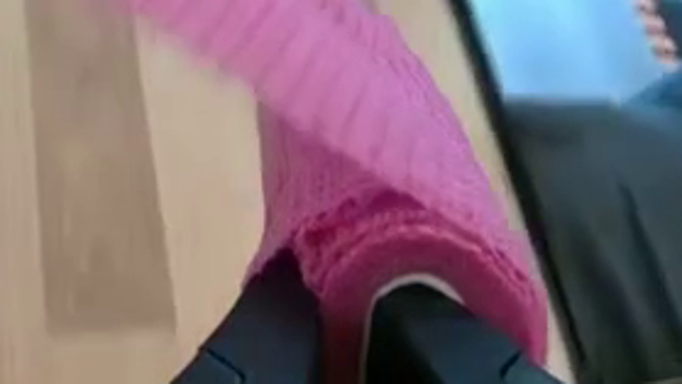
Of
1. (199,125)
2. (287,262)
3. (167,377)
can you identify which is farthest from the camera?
(199,125)

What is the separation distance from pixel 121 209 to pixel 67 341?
0.051 m

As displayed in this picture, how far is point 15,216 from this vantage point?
25.0 cm

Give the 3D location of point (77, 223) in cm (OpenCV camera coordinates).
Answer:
(-9.0, 1.1, 26.1)

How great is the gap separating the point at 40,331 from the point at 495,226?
0.184 m

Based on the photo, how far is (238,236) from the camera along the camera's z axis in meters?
0.296

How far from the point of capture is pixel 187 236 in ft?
0.929

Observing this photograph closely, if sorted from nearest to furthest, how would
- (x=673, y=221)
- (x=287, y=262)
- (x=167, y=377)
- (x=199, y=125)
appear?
1. (x=287, y=262)
2. (x=167, y=377)
3. (x=199, y=125)
4. (x=673, y=221)

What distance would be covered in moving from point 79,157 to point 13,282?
0.171ft

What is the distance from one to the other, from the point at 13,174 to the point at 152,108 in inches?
2.45

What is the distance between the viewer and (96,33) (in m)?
0.297

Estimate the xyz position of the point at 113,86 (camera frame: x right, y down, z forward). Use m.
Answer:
(-0.087, -0.040, 0.291)

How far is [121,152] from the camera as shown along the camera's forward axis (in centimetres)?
28.1

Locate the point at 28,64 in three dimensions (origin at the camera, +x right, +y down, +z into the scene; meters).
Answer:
(-0.114, -0.046, 0.273)

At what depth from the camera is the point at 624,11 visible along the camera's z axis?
2078mm

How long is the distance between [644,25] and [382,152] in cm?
215.5

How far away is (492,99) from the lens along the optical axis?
16.29 inches

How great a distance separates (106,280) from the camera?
0.260 m

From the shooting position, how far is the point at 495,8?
69.28 inches

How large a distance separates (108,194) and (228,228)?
47 mm

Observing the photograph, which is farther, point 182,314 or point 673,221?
point 673,221

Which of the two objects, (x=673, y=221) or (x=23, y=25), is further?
(x=673, y=221)
